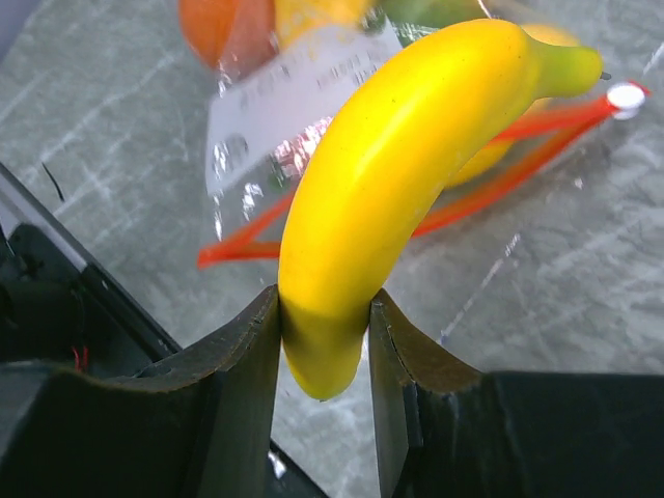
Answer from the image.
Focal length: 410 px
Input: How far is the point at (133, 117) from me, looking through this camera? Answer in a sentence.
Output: The range from the camera to the point at (133, 117) is 35.3 centimeters.
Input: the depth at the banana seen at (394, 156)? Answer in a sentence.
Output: Seen from the camera, the banana seen at (394, 156) lies at a depth of 10.0 centimeters.
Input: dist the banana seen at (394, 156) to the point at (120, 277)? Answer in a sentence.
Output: The Euclidean distance from the banana seen at (394, 156) to the point at (120, 277) measures 31.0 centimeters.
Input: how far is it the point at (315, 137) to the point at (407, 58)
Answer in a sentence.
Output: The estimated distance from the point at (407, 58) to the point at (315, 137) is 10.4 centimeters.
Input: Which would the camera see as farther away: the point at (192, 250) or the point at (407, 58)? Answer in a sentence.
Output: Of the pair the point at (192, 250) and the point at (407, 58), the one farther out is the point at (192, 250).
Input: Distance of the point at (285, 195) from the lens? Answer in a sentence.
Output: Measured from the camera, the point at (285, 195) is 21.4 centimeters away.
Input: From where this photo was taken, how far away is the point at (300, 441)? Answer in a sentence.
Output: The photo places the point at (300, 441) at a depth of 27.5 centimeters.
